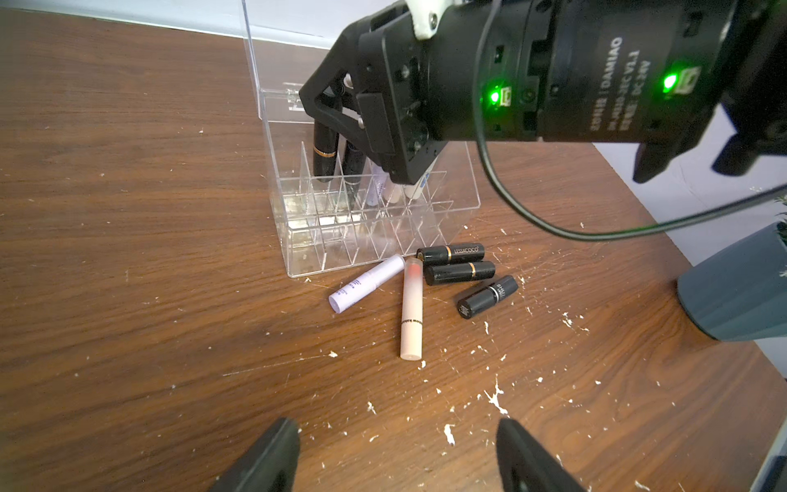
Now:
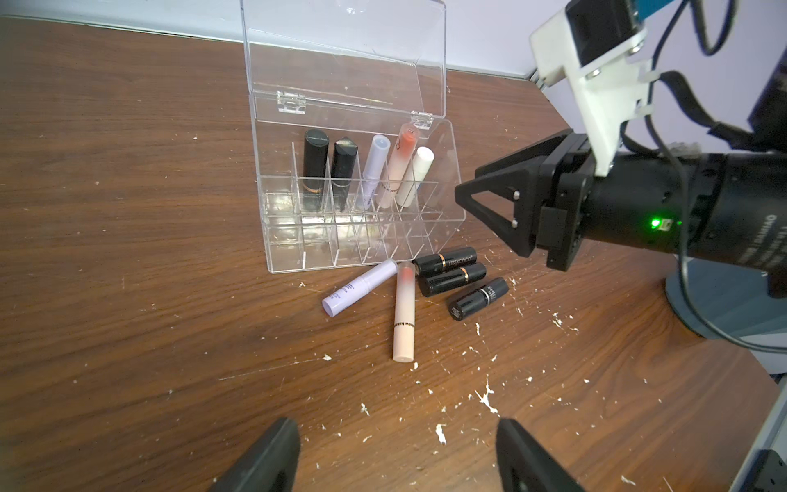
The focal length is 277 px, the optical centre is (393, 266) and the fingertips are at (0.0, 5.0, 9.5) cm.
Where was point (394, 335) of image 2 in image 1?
[402, 332]
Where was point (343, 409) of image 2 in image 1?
[349, 407]
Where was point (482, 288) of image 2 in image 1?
[491, 286]
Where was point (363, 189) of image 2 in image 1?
[373, 184]
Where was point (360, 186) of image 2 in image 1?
[371, 181]
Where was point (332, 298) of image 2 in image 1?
[339, 294]
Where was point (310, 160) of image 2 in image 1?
[320, 158]
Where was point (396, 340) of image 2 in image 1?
[403, 337]
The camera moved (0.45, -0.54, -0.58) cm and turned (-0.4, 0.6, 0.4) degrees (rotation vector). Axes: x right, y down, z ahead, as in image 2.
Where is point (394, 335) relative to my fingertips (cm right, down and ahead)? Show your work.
Same point in image 1: (402, 332)
Lens distortion: small
With the camera's turn undone = (402, 332) rotated by (0.4, -0.6, -0.4) degrees = (400, 330)
Disparity in x = 400 - 394 = 6 px, too small to triangulate
Depth ≈ 25.1 cm
Right of the camera ≈ 0.1 cm
Down from the camera ≈ 5.8 cm
Offset = (right, down, depth) - fingertips = (0.1, 5.8, 25.1) - (0.0, 5.0, 9.5) = (0.1, 0.8, 15.6) cm
Between the fingers? no
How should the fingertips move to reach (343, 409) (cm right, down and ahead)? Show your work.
Same point in image 1: (349, 407)
Lens distortion: small
With the camera's turn undone = (349, 407) rotated by (0.4, -0.6, -0.4) degrees = (347, 405)
Disparity in x = 347 - 343 = 4 px, too small to triangulate
Depth ≈ 22.2 cm
Right of the camera ≈ -4.0 cm
Down from the camera ≈ 10.6 cm
Offset = (right, down, depth) - fingertips = (-4.0, 10.6, 22.2) - (0.0, 5.0, 9.5) = (-4.0, 5.6, 12.7) cm
Between the fingers? no
